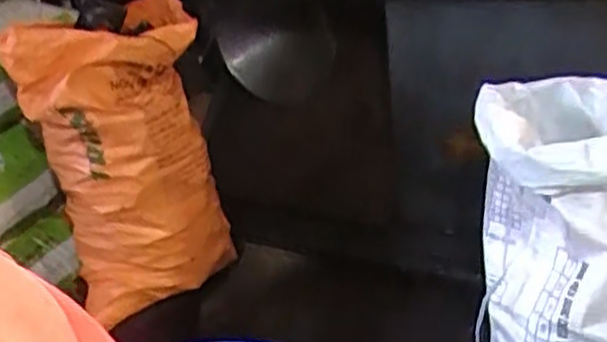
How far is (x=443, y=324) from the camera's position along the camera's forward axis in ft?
5.472

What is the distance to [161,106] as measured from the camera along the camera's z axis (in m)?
1.714

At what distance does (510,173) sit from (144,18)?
3.154 feet

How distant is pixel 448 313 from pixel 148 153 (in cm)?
73.0

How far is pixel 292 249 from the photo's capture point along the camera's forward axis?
90.16 inches

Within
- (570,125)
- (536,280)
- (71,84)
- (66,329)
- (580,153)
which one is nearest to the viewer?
(66,329)

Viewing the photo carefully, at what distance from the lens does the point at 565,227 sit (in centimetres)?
122.3

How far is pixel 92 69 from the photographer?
160.2cm

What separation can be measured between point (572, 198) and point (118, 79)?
96.3cm

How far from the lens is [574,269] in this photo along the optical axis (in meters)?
1.220

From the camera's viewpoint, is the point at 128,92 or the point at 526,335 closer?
the point at 526,335

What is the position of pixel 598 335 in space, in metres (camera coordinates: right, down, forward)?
(0.451, 0.252, 1.214)

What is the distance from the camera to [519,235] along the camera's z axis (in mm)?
1324

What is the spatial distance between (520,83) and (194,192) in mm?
732

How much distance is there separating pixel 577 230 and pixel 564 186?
7.7 centimetres

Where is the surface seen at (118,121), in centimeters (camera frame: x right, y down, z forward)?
(-39.4, -10.6, 164.7)

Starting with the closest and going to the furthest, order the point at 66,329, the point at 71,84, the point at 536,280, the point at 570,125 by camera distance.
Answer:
the point at 66,329 < the point at 536,280 < the point at 570,125 < the point at 71,84

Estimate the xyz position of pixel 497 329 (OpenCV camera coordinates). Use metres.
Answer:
(0.338, 0.276, 1.372)

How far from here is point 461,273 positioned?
2136 millimetres

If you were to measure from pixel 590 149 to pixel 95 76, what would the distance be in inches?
39.33

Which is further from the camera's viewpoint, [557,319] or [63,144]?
[63,144]

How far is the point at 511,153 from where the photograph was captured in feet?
3.904

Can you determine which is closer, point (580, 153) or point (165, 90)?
point (580, 153)
